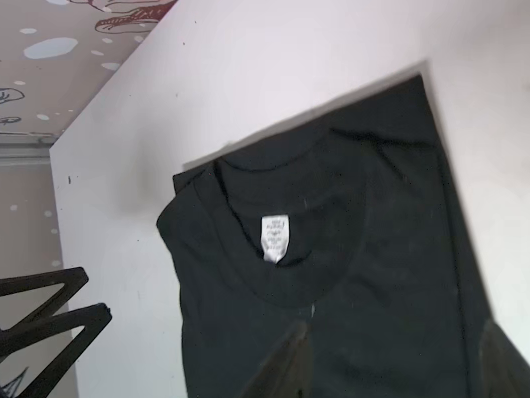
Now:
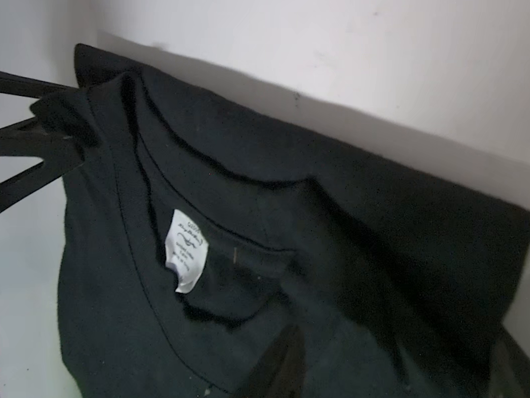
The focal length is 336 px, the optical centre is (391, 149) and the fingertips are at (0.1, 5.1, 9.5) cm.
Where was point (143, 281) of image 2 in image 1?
[251, 285]
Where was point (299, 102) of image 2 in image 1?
[313, 112]
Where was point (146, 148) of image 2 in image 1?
[233, 197]
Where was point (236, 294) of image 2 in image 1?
[312, 227]
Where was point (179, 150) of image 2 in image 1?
[257, 175]
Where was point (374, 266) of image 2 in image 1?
[370, 141]
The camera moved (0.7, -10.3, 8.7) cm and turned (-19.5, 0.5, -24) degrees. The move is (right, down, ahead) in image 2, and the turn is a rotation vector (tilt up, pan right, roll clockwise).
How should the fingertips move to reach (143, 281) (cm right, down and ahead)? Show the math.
Same point in image 1: (251, 285)
Lens distortion: small
With the camera's turn undone = (251, 285) rotated by (19.5, -0.5, 24) degrees = (236, 102)
Parallax in y = 102 − 281 = -179 px
Pixels from centre = 102 − 149 = -47 px
Depth = (focal length × move down − pixels from centre × move ahead) ÷ parallax = (336 × (-10.3) − (-47) × 8.7) ÷ (-179) = (-3460.8 − (-408.9)) ÷ (-179) = -3051.9 ÷ (-179) = 17.0 cm
Right of the camera ≈ -12.5 cm
Down from the camera ≈ 6.2 cm
From the fingertips = (right, down, depth) − fingertips = (-12.5, 6.2, 17.0) − (0.1, 5.1, 9.5) = (-12.6, 1.1, 7.5) cm
Between the fingers? no
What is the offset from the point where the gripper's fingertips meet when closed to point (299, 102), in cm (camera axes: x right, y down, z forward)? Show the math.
Same point in image 1: (313, 112)
Lens distortion: small
With the camera's turn undone = (313, 112) rotated by (19.5, -0.5, 24) degrees = (351, -45)
Parallax in y = -45 − 102 = -147 px
Pixels from centre = -45 − 149 = -194 px
Depth = (focal length × move down − pixels from centre × move ahead) ÷ parallax = (336 × (-10.3) − (-194) × 8.7) ÷ (-147) = (-3460.8 − (-1687.8)) ÷ (-147) = -1773 ÷ (-147) = 12.1 cm
Right of the camera = (x − centre x) × depth ÷ focal length = (299 − 391) × 12.1 ÷ 336 = -3.3 cm
Down from the camera = (y − centre y) × depth ÷ focal length = (102 − 149) × 12.1 ÷ 336 = -1.7 cm
From the fingertips = (right, down, depth) − fingertips = (-3.3, -1.7, 12.1) − (0.1, 5.1, 9.5) = (-3.4, -6.8, 2.6) cm
Between the fingers? no
